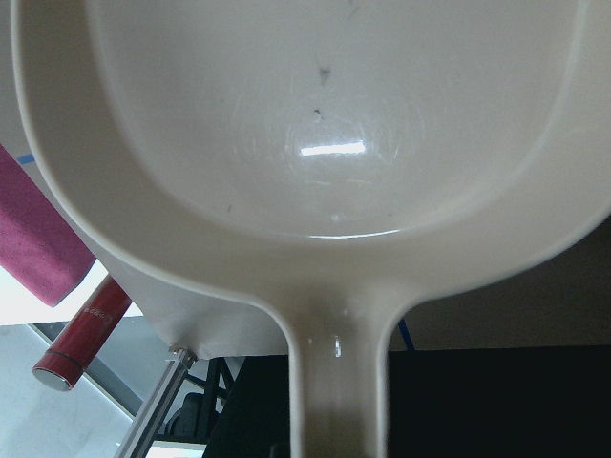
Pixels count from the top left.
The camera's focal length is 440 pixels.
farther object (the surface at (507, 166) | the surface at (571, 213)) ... The surface at (507, 166)
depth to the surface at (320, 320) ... 15 cm
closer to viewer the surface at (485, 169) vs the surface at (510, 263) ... The surface at (510, 263)
